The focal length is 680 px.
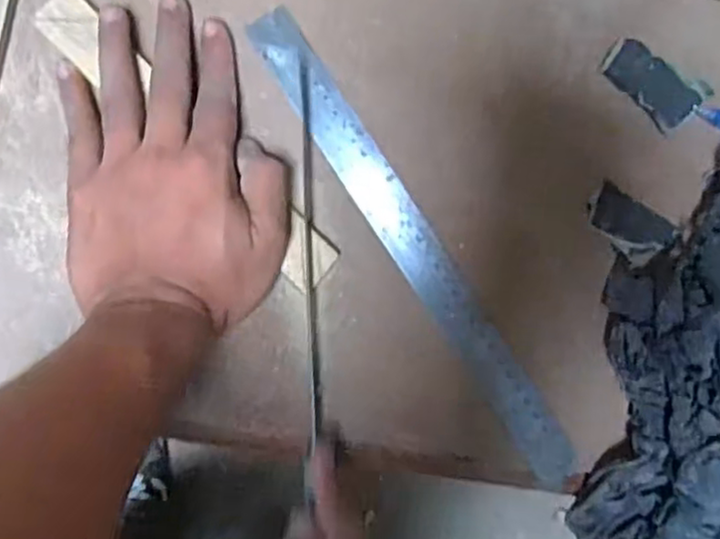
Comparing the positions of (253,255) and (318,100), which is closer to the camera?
(253,255)

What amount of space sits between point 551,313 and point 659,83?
0.16m

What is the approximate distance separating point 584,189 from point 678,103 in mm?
80

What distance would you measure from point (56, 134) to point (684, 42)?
0.38 metres

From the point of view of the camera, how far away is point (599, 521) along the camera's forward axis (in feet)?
1.38

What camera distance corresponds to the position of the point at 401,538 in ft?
4.06

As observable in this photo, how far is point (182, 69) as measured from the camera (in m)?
0.37

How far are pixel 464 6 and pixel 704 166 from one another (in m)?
0.18

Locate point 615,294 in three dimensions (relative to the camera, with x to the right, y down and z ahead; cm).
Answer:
(15.6, 1.5, 40.7)

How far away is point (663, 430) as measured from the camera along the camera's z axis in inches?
15.39

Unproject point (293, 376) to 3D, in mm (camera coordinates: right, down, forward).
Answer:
(-37, 61, 398)

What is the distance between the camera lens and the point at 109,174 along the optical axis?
0.36 meters

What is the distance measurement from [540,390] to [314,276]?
15.4 cm

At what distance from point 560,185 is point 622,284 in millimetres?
72

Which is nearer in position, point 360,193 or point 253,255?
point 253,255

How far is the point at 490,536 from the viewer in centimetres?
123.5

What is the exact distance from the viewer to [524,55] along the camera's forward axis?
0.41 metres

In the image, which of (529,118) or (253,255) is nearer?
(253,255)

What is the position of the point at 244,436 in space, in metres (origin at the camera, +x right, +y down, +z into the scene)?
(-0.065, 0.095, 0.401)

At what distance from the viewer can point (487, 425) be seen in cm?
41.5

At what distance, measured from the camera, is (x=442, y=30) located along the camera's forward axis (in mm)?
402
